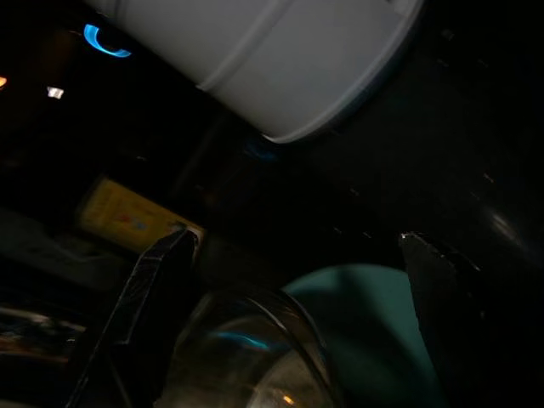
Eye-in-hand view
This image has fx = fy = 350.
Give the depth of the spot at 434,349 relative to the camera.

8.5 centimeters or so.

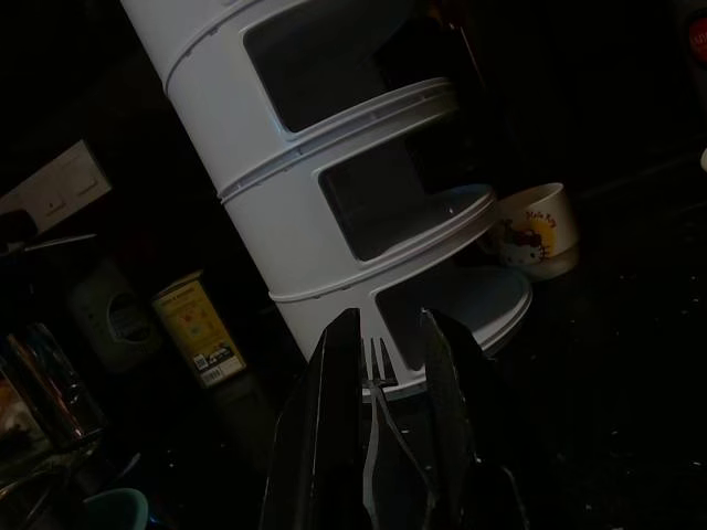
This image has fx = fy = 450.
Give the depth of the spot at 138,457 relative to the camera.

47.9 centimeters or so.

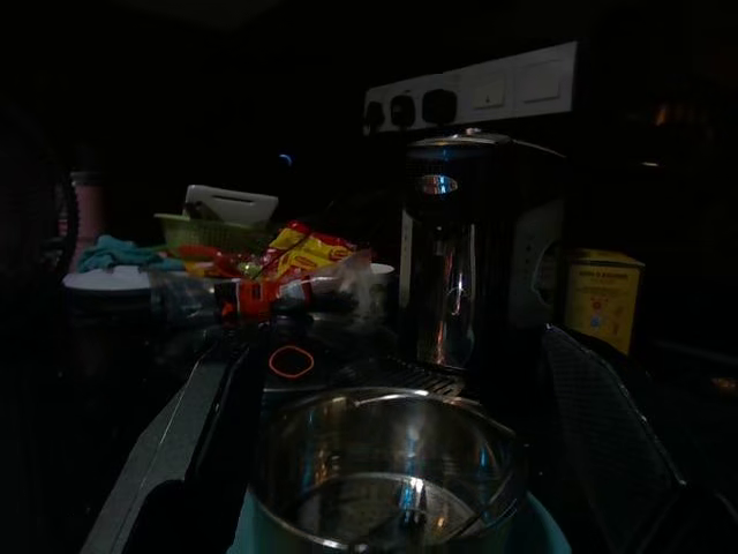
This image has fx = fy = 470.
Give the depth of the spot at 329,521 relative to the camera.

26.2 centimeters or so.

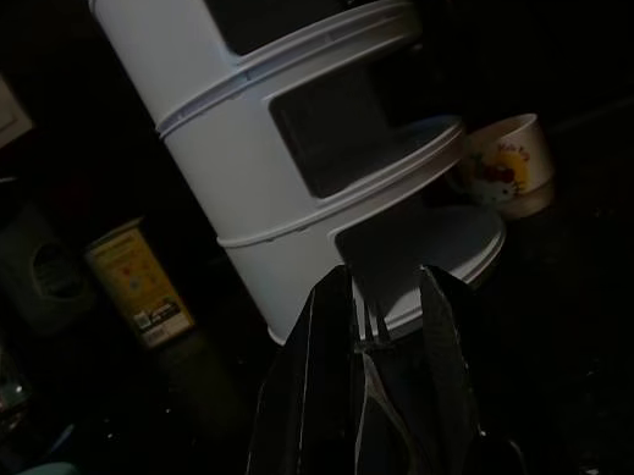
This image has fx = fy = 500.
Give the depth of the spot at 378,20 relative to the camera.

32.3 centimeters or so.

